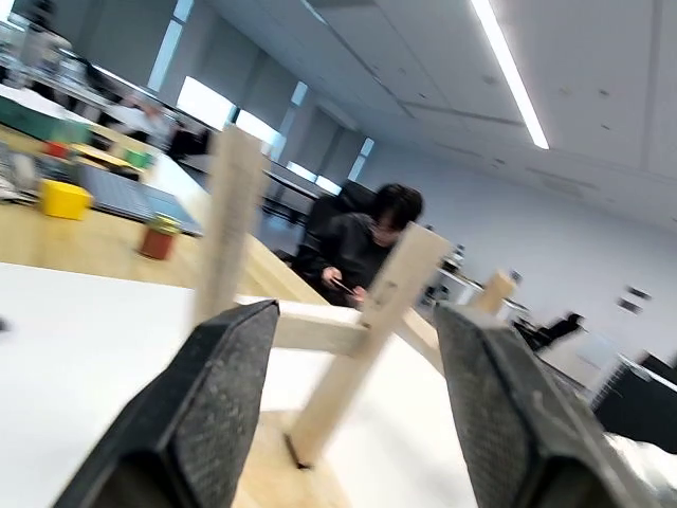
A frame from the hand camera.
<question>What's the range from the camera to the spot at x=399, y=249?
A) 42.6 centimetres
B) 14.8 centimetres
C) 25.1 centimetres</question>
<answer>C)</answer>
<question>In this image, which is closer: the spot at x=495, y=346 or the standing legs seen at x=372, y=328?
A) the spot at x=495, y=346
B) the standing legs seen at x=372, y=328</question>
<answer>A)</answer>
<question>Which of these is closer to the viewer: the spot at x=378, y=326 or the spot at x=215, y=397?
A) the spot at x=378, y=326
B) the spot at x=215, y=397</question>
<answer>B)</answer>
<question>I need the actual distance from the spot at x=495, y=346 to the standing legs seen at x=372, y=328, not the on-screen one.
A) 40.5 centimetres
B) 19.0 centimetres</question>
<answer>B)</answer>
